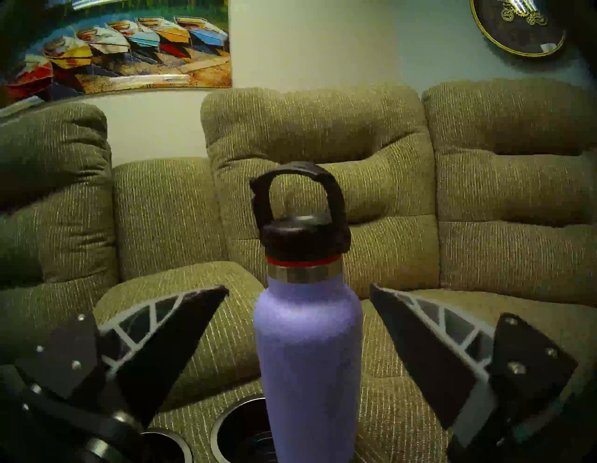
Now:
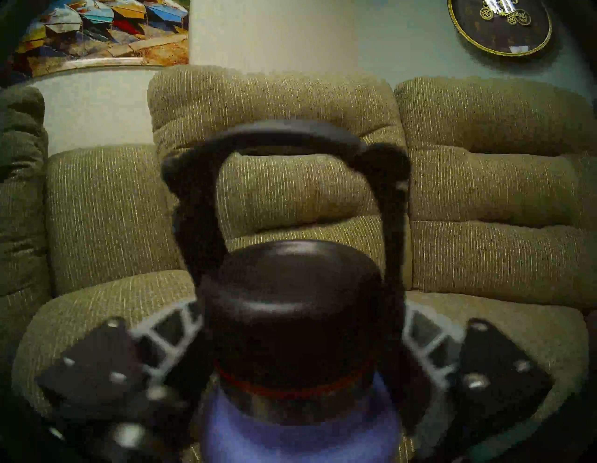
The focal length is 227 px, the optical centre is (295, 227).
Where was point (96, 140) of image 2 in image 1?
[154, 153]
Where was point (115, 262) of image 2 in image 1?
[176, 255]
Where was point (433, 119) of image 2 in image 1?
[457, 123]
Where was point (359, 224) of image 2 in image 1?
[386, 225]
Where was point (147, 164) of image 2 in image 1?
[203, 174]
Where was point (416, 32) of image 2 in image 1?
[444, 36]
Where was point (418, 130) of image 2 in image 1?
[443, 134]
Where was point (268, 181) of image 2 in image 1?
[303, 186]
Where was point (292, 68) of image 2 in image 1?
[326, 80]
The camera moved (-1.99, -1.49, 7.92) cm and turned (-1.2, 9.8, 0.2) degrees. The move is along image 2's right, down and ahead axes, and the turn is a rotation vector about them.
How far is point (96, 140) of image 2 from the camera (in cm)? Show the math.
In image 1: (154, 153)
Lens distortion: too large to triangulate
Depth by eye ≈ 66.6 cm
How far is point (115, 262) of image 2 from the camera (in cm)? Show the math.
In image 1: (176, 255)
Lens distortion: too large to triangulate
Depth by eye ≈ 46.9 cm
